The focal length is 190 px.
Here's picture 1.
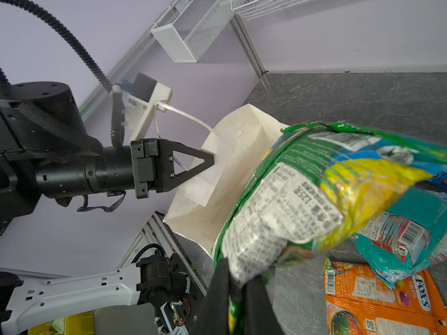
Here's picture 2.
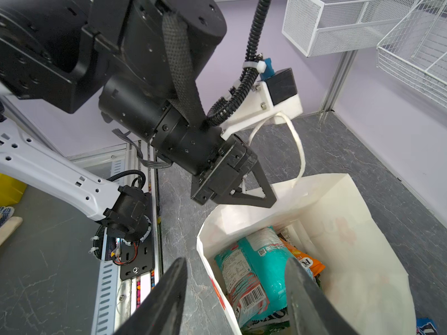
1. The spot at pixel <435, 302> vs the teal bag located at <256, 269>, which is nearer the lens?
the teal bag located at <256, 269>
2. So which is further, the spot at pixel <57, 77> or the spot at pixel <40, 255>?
the spot at pixel <40, 255>
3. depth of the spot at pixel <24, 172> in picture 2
295 mm
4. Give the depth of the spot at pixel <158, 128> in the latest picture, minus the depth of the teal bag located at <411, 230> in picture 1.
-88 mm
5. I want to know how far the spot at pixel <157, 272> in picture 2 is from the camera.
440 mm
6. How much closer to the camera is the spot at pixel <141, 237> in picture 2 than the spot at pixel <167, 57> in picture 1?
148 mm
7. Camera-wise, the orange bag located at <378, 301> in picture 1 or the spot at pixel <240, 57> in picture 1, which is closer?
the orange bag located at <378, 301> in picture 1
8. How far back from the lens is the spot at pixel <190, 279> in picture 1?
524 mm
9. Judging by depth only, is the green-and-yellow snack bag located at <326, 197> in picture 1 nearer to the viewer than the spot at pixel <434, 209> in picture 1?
yes
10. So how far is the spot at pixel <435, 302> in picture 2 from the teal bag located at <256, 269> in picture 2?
410 mm
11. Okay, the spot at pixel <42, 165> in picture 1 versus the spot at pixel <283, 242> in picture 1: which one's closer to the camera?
the spot at pixel <283, 242> in picture 1
